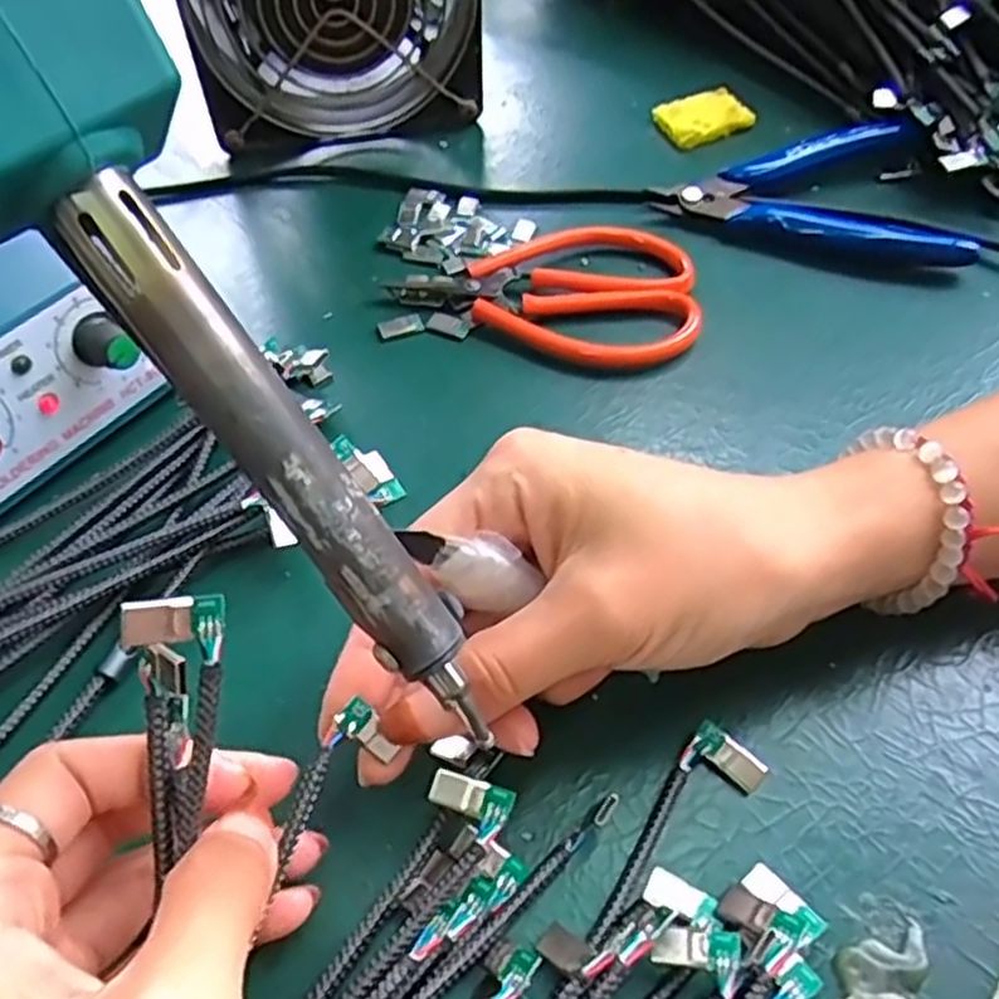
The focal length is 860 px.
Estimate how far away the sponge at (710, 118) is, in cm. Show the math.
Endpoints: (660, 132), (744, 103)
Actual size ≈ 4.0 cm
Size in pixels = √((744 - 660)² + (132 - 103)²) = 89 px
Distance = focal length · actual size / size in pixels = 860 · 4.0 / 89 = 38.7 cm
